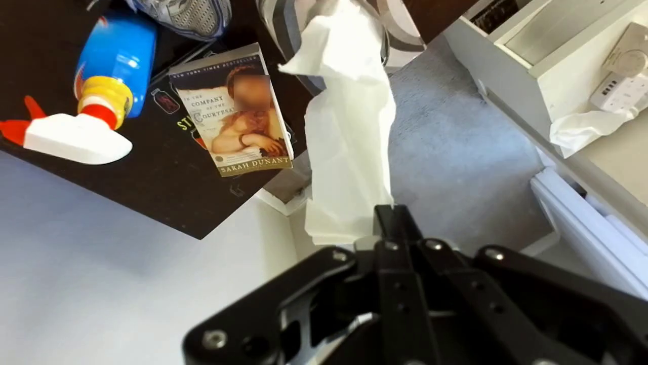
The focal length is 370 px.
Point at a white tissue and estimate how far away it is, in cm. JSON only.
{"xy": [349, 147], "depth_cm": 18.7}
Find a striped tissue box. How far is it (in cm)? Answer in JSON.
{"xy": [405, 37], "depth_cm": 33.8}
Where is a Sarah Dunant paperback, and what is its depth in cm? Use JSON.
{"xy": [233, 121], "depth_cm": 58.3}
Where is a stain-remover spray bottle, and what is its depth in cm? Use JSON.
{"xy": [127, 58], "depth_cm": 43.1}
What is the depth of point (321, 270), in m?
0.112
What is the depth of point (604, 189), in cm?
104.0
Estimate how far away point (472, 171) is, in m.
2.065
